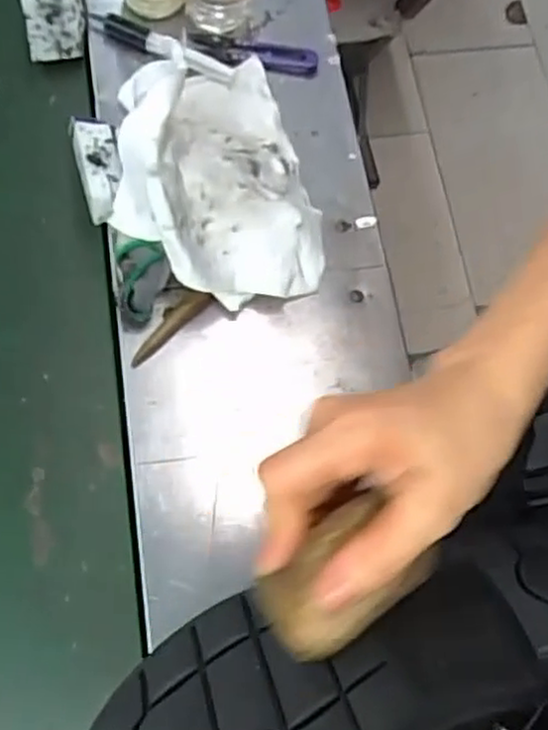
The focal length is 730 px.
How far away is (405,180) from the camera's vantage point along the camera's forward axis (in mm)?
1574

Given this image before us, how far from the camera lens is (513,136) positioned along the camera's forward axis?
1.94 metres

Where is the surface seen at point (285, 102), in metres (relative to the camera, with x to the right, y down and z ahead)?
(0.008, -0.240, 0.668)

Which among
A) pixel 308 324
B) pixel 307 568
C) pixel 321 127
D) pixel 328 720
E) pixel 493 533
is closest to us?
pixel 328 720

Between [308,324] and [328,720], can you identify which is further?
[308,324]

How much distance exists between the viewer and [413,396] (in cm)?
30.6

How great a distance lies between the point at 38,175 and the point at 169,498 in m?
0.33

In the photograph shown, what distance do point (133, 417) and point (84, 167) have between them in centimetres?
21.0

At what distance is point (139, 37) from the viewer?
651 millimetres

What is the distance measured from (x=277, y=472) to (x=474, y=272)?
1.94m

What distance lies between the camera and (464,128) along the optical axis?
1906 millimetres

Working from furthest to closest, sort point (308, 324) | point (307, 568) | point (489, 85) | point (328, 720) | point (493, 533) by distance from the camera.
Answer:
point (489, 85) > point (308, 324) > point (493, 533) > point (307, 568) > point (328, 720)

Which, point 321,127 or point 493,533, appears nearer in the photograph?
point 493,533

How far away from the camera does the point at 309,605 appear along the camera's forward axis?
0.945 ft

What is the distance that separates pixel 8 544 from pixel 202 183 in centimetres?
31.8

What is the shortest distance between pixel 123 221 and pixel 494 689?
1.315ft

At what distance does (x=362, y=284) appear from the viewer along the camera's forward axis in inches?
24.45

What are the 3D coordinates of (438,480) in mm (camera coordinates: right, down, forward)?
(63, 45, 293)

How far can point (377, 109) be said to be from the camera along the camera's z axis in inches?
68.51

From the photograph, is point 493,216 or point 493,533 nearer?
point 493,533

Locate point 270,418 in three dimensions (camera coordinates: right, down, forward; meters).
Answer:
(-0.005, 0.042, 0.574)

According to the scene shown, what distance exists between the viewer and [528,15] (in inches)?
69.97

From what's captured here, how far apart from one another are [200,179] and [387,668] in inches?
15.16
